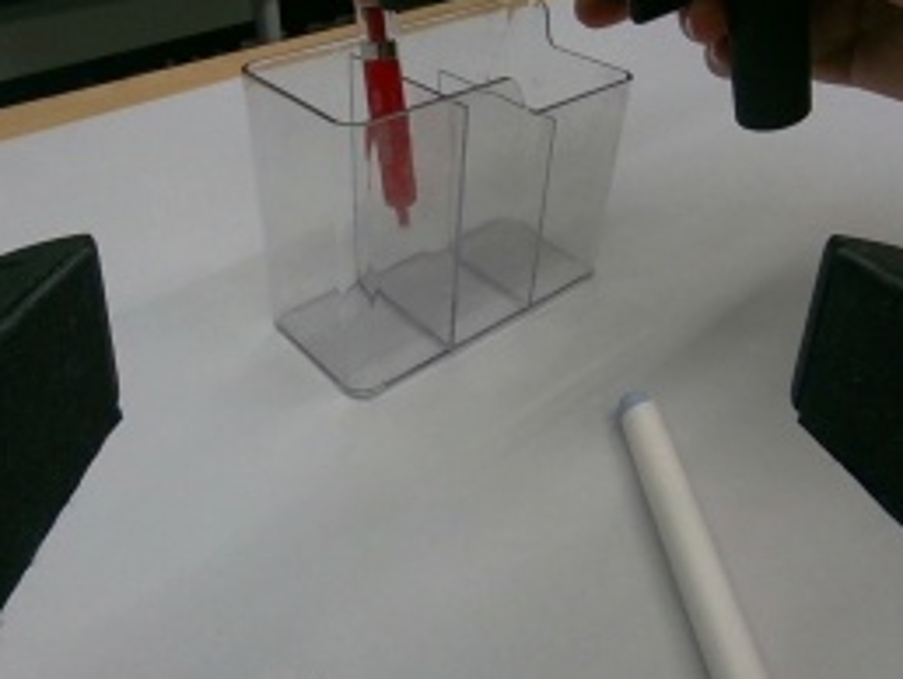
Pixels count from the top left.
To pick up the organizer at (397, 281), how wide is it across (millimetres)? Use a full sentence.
To fit around the organizer at (397, 281), the fingers should spread 132 millimetres.
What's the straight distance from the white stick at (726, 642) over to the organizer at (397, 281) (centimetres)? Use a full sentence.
The vector from the white stick at (726, 642) to the organizer at (397, 281) has a length of 13.6 centimetres.
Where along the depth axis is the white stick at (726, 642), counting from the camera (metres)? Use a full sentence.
The white stick at (726, 642) has a depth from the camera of 0.184 metres.
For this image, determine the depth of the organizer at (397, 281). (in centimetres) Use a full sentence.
Looking through the camera, the organizer at (397, 281) is about 24.7 centimetres away.
